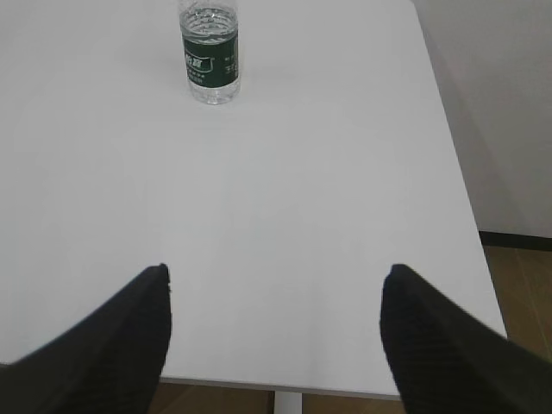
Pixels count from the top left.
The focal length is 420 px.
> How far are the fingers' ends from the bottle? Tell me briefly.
Measured at the fingertips, my distance to the bottle is 35.8cm.
